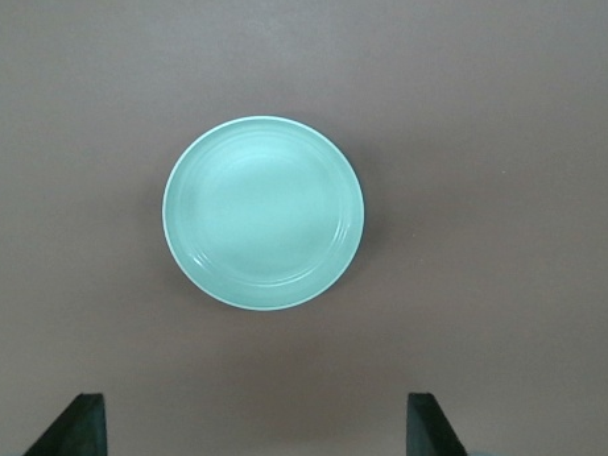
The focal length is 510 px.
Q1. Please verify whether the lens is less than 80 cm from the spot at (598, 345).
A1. yes

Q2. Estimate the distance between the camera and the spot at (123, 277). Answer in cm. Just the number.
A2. 54

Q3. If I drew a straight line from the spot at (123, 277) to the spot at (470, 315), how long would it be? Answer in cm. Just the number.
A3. 38

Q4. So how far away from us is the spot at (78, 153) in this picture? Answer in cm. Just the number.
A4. 50

